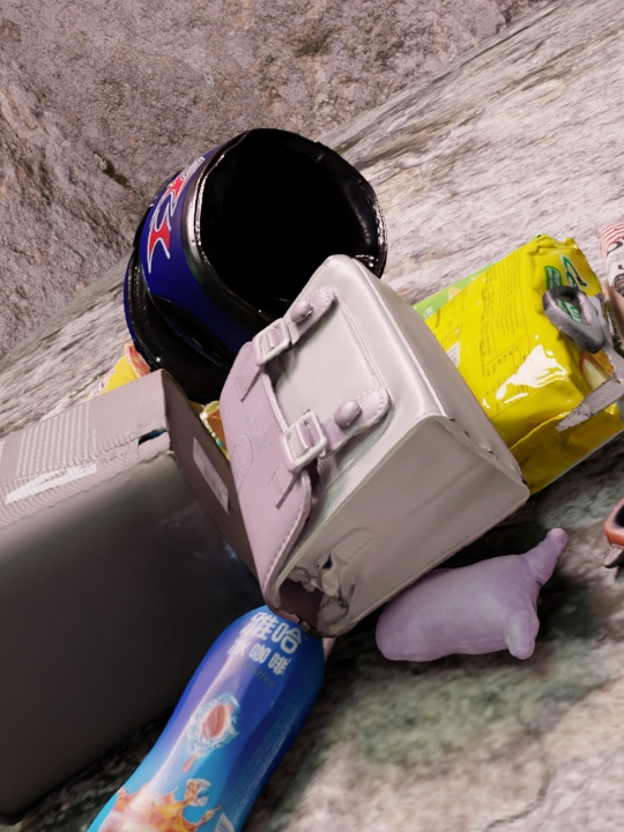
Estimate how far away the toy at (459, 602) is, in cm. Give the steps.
Endpoints: (375, 632), (555, 568)
Actual span ≈ 9.8 cm
Apparent span = sqrt((555 - 375)^2 + (632 - 568)^2) = 191 px
Focal length ≈ 1060 px
Distance from the camera = focal length * actual span / apparent span = 1060 * 9.8 / 191 = 54.4 cm
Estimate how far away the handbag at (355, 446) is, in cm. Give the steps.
Endpoints: (254, 337), (423, 577)
Actual span ≈ 16.7 cm
Apparent span = sqrt((423 - 254)^2 + (577 - 337)^2) = 294 px
Distance from the camera = focal length * actual span / apparent span = 1060 * 16.7 / 294 = 60.2 cm
